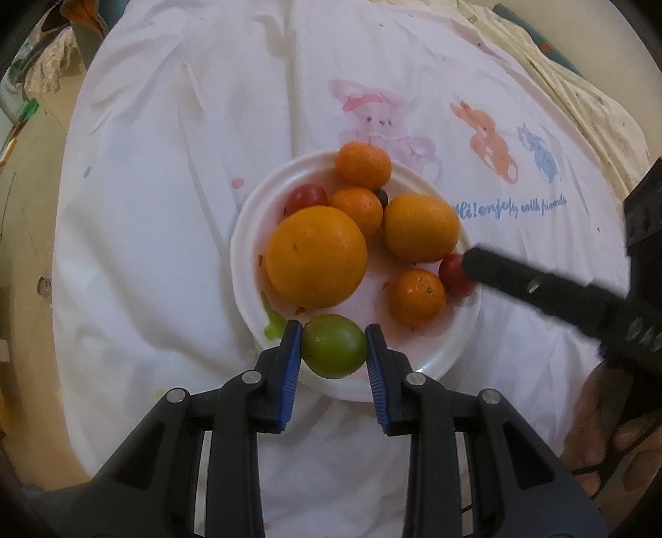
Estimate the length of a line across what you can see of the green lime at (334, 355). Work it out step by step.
Actual span: about 3.2 cm
Opposite edges: (334, 313), (334, 379)
Span in pixels = 379 - 313 = 66 px
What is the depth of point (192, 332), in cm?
14.2
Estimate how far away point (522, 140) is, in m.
0.304
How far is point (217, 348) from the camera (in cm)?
14.5
